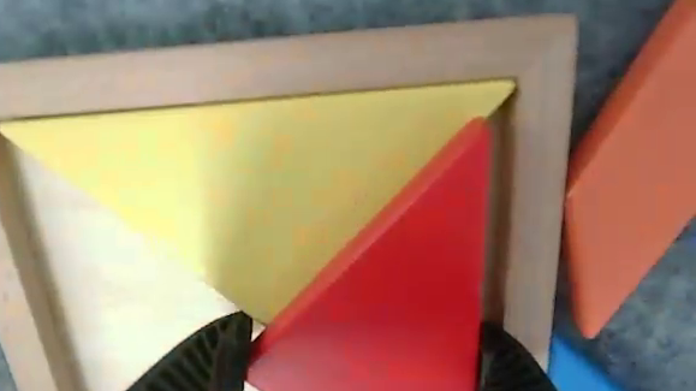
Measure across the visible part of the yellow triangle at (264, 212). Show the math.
Actual size ≈ 4.7 cm
Edge pixels: (256, 101), (273, 316)
Apparent size = sqrt((273 - 256)^2 + (316 - 101)^2) = 216 px
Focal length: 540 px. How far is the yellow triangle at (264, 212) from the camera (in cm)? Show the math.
Distance from the camera = focal length * actual size / apparent size = 540 * 4.7 / 216 = 11.8 cm
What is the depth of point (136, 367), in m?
0.139
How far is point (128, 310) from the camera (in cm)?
13.3
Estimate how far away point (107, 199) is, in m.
0.116
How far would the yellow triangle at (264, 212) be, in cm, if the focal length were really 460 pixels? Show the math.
Distance from the camera = focal length * actual size / apparent size = 460 * 4.7 / 216 = 10.0 cm
